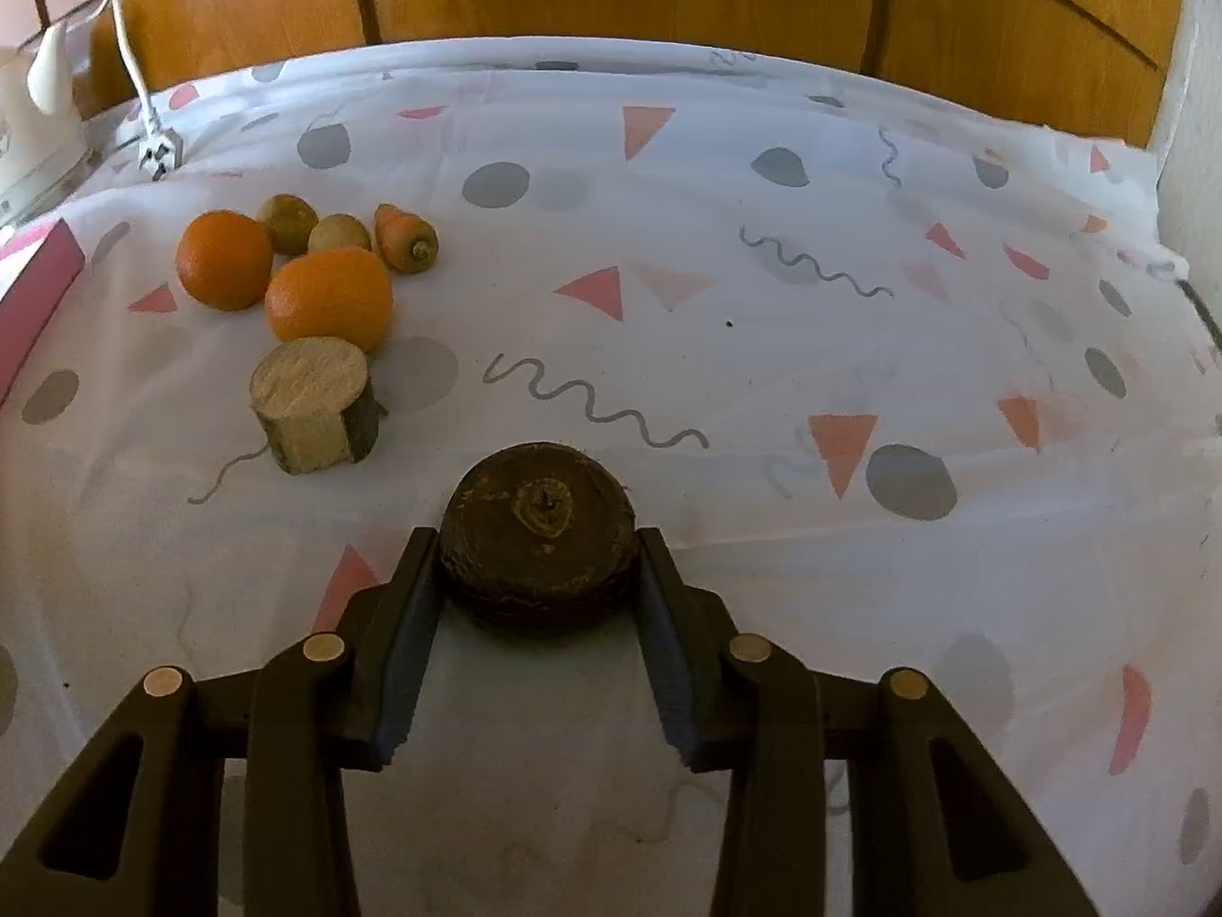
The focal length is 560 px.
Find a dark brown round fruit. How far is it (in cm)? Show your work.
Location: (538, 528)
Edge pixels: (440, 538), (635, 538)
Apparent size = 635 - 440 = 195 px
Actual size ≈ 3.9 cm
Distance = focal length · actual size / apparent size = 560 · 3.9 / 195 = 11.2 cm
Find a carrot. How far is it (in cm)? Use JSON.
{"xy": [409, 244], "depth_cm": 18.9}
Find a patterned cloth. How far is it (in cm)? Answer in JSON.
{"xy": [888, 349], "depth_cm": 16.5}
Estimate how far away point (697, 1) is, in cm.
30.7
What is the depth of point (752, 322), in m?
0.17
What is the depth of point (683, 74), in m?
0.32
